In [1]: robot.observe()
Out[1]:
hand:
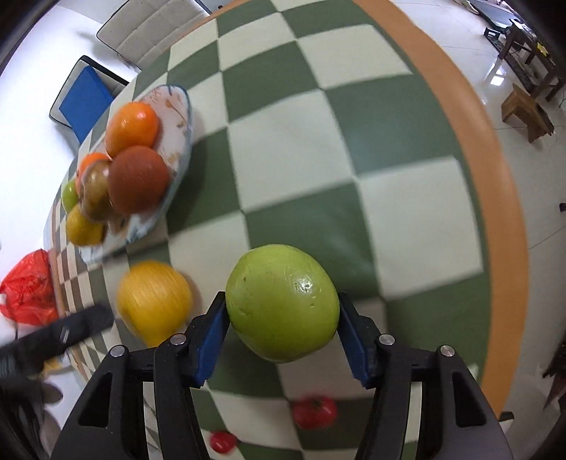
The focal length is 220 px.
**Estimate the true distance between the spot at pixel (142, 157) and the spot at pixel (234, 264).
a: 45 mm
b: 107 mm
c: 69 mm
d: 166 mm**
b

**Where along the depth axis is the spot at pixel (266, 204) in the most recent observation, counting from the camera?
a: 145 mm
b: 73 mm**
a

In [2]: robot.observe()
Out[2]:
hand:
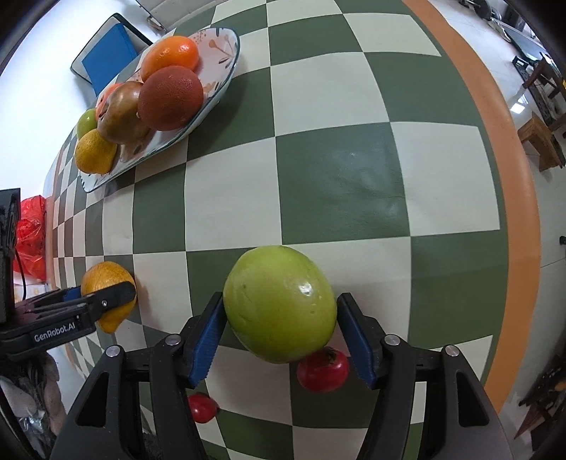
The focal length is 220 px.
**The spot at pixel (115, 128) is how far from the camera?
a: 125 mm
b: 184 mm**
a

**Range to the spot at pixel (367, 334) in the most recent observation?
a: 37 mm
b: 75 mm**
b

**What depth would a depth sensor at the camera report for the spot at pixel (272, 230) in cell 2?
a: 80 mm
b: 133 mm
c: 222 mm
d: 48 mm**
b

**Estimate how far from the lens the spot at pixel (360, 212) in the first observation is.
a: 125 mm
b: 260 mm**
a

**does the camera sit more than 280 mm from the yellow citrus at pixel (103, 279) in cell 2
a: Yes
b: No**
b

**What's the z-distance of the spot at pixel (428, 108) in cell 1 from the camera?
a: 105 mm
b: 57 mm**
a

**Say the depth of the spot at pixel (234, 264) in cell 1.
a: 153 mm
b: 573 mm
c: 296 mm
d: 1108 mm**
a

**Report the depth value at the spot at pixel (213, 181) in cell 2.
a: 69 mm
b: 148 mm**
b

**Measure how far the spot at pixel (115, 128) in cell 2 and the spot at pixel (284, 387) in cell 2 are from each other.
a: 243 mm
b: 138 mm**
a

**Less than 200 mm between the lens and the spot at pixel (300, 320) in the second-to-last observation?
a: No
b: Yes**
b

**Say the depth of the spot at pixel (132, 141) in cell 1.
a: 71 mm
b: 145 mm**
b

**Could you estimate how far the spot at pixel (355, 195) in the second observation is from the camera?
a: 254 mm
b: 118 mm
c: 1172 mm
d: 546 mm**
b

